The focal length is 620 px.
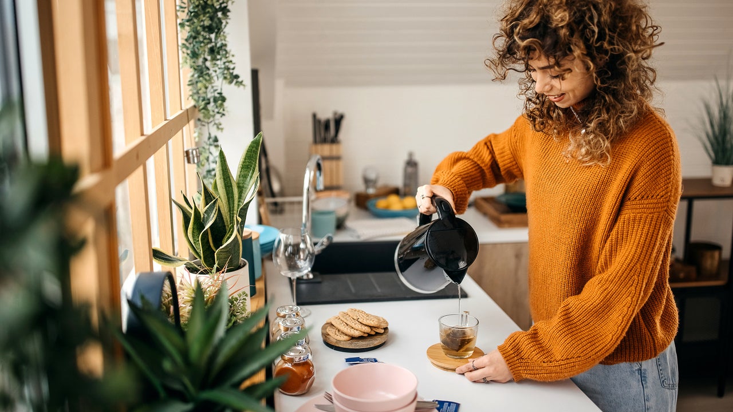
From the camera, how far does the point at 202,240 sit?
154 centimetres

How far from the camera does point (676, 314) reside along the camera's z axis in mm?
1475

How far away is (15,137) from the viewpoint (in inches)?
31.6

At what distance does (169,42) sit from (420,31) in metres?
1.67

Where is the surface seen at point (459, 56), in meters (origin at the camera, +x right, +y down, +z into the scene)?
(0.51, -0.83, 3.43)

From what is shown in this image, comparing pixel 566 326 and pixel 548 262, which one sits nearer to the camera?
pixel 566 326

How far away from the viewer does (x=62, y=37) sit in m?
0.76

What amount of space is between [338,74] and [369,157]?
1.66ft

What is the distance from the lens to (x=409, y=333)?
167cm

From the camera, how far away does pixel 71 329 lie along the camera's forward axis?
1.67 feet

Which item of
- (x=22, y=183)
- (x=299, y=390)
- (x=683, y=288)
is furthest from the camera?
(x=683, y=288)

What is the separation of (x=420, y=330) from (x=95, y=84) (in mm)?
1138

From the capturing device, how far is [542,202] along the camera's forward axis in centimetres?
158

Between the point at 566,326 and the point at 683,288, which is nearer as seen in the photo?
the point at 566,326

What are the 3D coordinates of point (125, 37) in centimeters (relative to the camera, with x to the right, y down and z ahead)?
(-50, -35, 128)

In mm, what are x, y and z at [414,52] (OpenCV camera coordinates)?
(261, -837, 3383)

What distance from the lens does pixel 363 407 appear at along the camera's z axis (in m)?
1.06

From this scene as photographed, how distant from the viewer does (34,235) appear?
467 mm

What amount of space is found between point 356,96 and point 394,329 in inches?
82.1

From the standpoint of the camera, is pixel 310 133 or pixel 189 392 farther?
pixel 310 133

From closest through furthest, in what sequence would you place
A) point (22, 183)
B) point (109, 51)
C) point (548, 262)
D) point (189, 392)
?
point (22, 183)
point (189, 392)
point (548, 262)
point (109, 51)

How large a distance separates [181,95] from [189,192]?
1.17 ft

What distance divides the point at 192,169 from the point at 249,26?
0.68 meters
